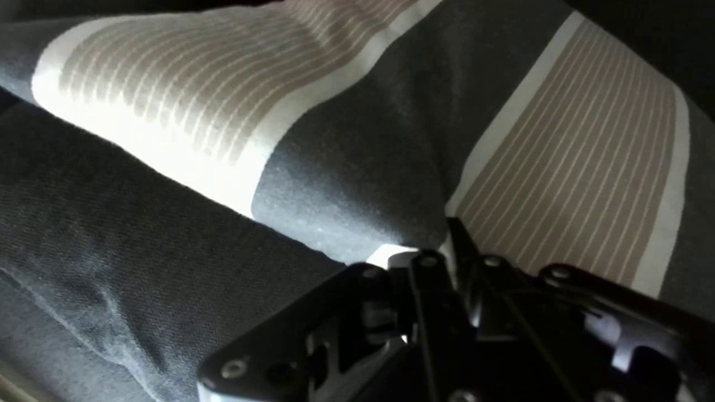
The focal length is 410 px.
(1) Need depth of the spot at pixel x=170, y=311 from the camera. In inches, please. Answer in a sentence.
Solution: From where the picture was taken, the spot at pixel x=170, y=311 is about 14.2 inches away.
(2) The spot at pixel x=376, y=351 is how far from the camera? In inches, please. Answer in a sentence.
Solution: The camera sees the spot at pixel x=376, y=351 at a depth of 4.8 inches.
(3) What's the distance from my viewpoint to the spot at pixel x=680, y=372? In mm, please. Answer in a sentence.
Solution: The depth of the spot at pixel x=680, y=372 is 94 millimeters.
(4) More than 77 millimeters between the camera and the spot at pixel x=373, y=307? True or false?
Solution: True.
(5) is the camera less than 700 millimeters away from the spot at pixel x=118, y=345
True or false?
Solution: True.
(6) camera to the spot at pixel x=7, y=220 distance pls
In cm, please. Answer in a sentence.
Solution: The camera is separated from the spot at pixel x=7, y=220 by 33.5 centimeters.
